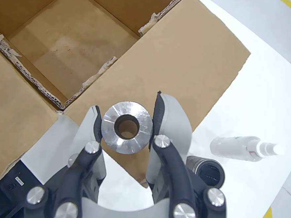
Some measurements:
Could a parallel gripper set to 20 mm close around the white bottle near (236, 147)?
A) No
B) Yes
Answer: A
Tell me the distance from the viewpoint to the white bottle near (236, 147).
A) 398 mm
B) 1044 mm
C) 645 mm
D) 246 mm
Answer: D
